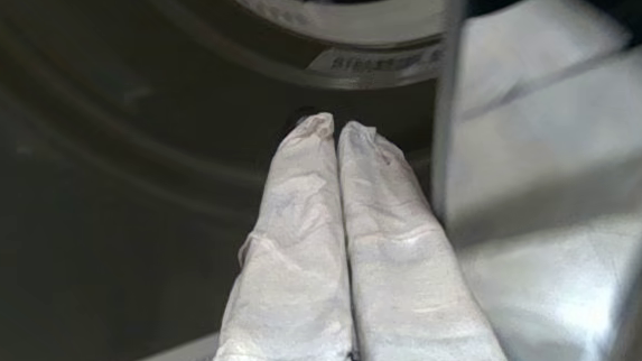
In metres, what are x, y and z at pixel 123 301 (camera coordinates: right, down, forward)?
(-0.095, 0.058, 0.348)

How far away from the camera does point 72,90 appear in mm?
293

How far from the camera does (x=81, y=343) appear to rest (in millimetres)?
343

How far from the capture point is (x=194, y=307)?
1.245 feet

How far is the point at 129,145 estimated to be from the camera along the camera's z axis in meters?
0.319

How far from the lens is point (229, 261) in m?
0.382

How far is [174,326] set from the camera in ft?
1.240

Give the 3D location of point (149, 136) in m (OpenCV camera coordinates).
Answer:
(-0.077, -0.020, 0.323)

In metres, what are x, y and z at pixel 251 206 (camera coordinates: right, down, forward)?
(-0.036, 0.013, 0.377)

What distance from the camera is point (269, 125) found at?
36.3 cm

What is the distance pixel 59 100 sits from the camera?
0.954 ft

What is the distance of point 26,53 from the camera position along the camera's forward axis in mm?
275
